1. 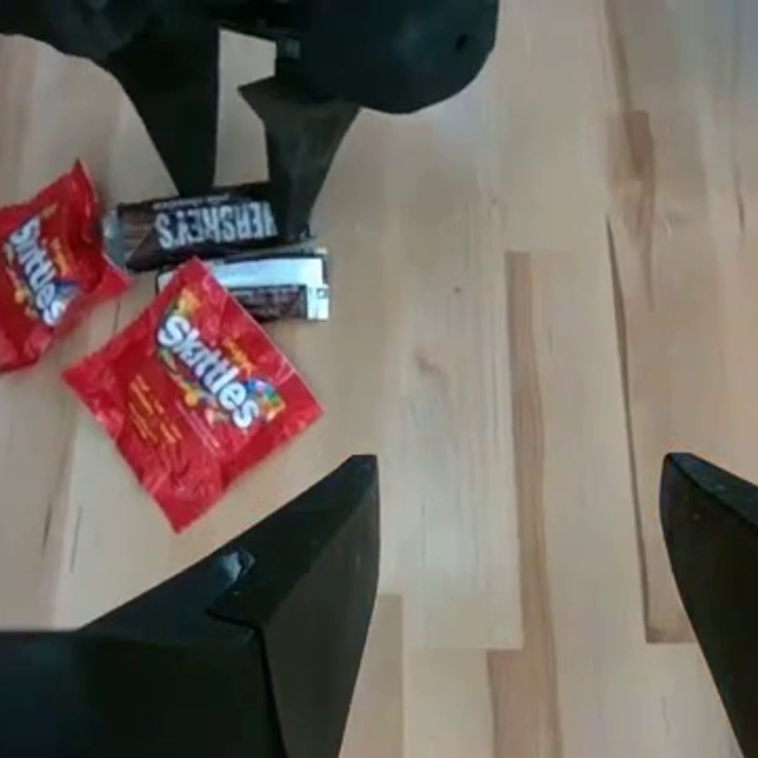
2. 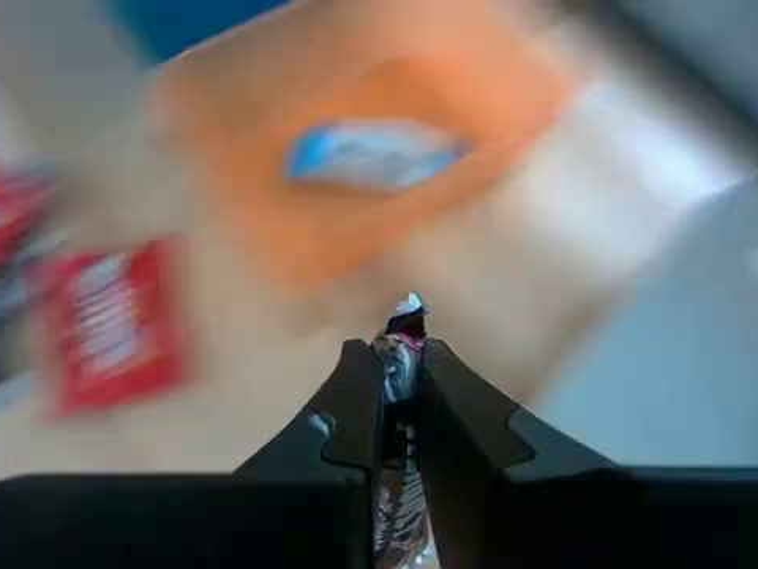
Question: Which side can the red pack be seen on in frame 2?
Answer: left

